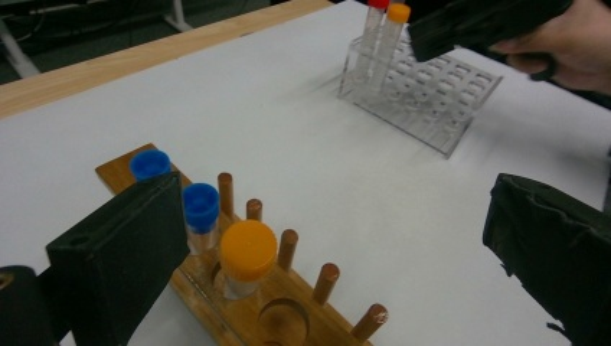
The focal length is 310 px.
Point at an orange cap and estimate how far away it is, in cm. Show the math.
Position in the image: (248, 244)
Edges: (247, 221), (247, 281)
Size in the image = 281 - 221 = 60 px
True size: about 2.2 cm
Distance = focal length * true size / size in the image = 310 * 2.2 / 60 = 11.4 cm
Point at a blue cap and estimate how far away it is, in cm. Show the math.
Position in the image: (201, 193)
Edges: (201, 183), (201, 232)
Size in the image = 232 - 183 = 49 px
True size: about 2.1 cm
Distance = focal length * true size / size in the image = 310 * 2.1 / 49 = 13.3 cm
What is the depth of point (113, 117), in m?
0.33
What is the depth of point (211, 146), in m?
0.32
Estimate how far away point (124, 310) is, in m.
0.06
